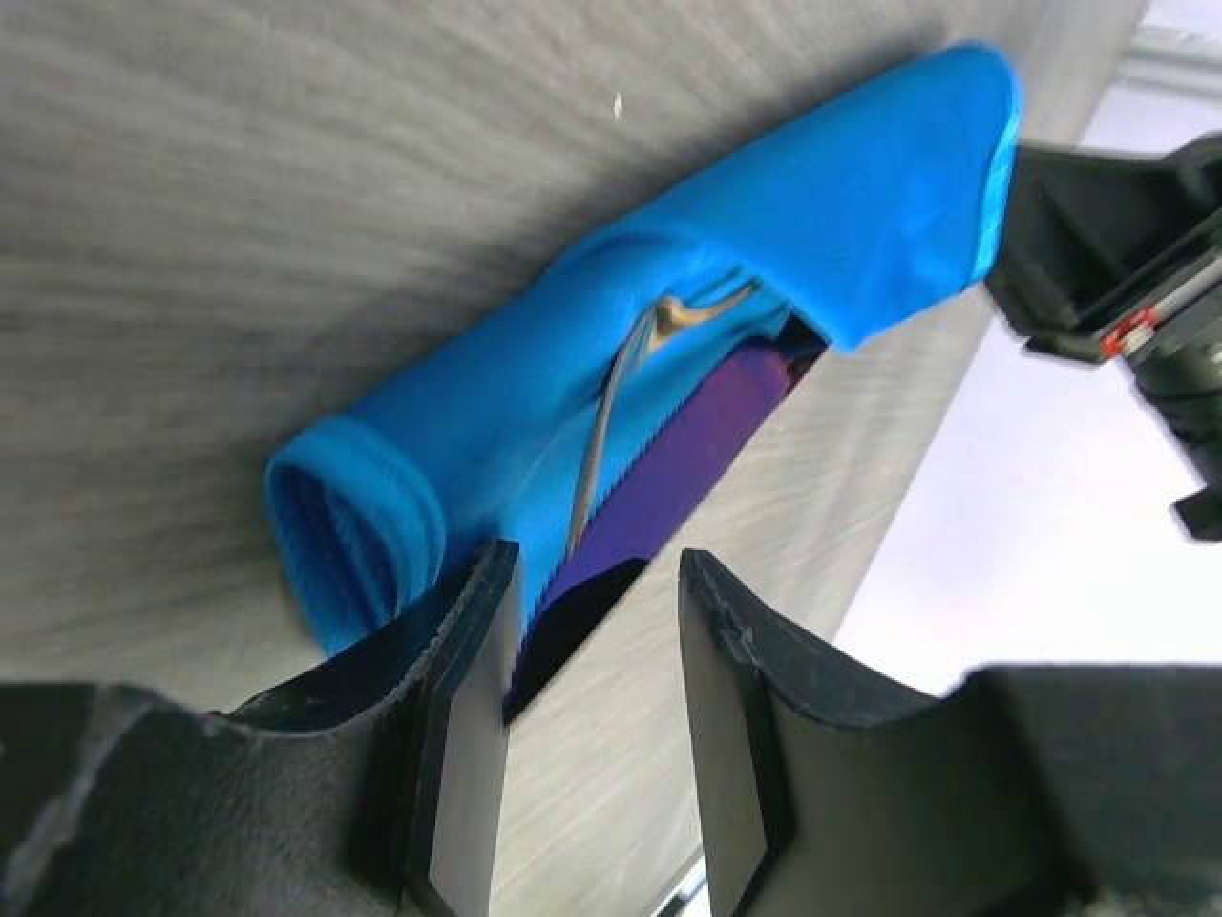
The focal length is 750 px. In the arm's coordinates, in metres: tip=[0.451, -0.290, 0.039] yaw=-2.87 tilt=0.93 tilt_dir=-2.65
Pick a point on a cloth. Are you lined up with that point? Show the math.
Cloth: pixel (860, 214)
Spot straight below the gripper: (576, 543)
Gap right in the picture ≈ 0.098 m
Gap up in the picture ≈ 0.039 m
Picture right, in the arm's axes = (cos(yaw), sin(yaw)) = (cos(-2.87), sin(-2.87)) = (-0.963, -0.268)
Picture up, in the arm's axes = (-sin(yaw), cos(yaw)) = (0.268, -0.963)
Move = gap right × picture right + gap up × picture up = 0.098 × (-0.963, -0.268) + 0.039 × (0.268, -0.963) = (-0.084, -0.064) m
New position = tip + move = (0.451, -0.290) + (-0.084, -0.064) = (0.367, -0.354) m
Length of the move = √((-0.084)² + (-0.064)²) = 0.106 m
Lined up (within 0.02 m)? 0.106 ≥ 0.02, so no
